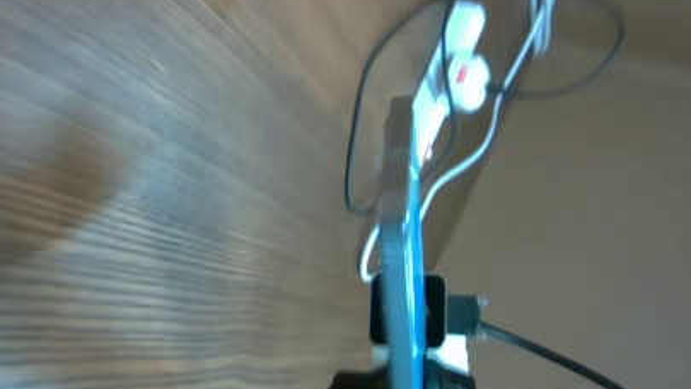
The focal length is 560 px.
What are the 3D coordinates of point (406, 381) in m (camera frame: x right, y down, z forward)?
(0.018, 0.055, 0.164)

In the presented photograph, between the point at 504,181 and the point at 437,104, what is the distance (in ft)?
1.403

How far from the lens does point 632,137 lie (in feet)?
3.127

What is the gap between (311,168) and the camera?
46.7cm

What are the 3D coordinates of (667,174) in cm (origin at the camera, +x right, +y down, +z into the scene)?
(49.3, -2.8, 92.2)

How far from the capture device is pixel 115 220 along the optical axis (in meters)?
0.292

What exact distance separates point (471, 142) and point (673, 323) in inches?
15.59

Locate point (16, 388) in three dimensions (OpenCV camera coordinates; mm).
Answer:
(-176, 103, 269)

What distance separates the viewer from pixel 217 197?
1.208 feet

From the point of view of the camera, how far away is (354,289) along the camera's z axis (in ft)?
2.224

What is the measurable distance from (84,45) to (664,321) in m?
0.898

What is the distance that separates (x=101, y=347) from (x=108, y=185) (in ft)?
0.356

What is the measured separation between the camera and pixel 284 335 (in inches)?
21.45

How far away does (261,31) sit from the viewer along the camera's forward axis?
348 mm

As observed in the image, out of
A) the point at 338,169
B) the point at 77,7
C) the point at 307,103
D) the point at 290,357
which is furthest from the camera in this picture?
the point at 290,357

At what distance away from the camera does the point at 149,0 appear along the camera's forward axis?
264 mm

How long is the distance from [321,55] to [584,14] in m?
0.662

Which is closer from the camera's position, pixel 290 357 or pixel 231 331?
pixel 231 331

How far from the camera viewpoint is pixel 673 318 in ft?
2.842

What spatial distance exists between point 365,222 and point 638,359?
1.718ft

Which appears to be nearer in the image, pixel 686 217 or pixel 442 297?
pixel 442 297

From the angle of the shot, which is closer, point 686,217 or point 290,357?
point 290,357

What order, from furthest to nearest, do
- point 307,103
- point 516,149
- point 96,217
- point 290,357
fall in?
point 516,149 → point 290,357 → point 307,103 → point 96,217
